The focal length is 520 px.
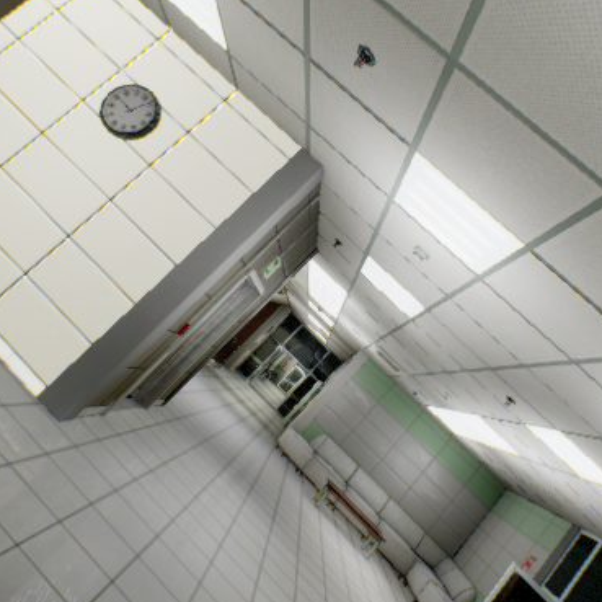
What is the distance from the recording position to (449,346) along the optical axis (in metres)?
6.80

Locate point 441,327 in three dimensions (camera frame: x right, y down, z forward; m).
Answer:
(1.73, 0.30, 6.36)

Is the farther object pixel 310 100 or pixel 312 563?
pixel 312 563

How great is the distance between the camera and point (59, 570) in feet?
10.6

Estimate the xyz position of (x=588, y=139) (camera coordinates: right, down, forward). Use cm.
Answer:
(127, -71, 216)

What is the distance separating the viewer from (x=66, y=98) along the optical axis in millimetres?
5230

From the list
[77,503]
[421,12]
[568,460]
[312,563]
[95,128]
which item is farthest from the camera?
[312,563]

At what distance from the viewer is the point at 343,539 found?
11.0 meters

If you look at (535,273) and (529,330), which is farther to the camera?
(529,330)

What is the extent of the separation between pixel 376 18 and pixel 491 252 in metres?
1.89

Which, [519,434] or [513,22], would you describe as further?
[519,434]

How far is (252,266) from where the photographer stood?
5.97 meters

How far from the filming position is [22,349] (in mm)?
4872

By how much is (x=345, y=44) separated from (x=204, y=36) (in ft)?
7.42

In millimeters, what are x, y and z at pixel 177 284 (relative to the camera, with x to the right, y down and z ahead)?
(-1127, -174, 4903)

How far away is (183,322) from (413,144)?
10.3 feet

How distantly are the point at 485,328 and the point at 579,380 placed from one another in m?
1.03

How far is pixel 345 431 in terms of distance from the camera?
45.5ft

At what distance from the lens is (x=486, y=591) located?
11.1m

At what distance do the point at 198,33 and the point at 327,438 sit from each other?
1086 centimetres

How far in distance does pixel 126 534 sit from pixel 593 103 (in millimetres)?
4120

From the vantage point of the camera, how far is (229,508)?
6629 millimetres

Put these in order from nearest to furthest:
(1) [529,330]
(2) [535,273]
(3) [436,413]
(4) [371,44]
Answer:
(4) [371,44]
(2) [535,273]
(1) [529,330]
(3) [436,413]
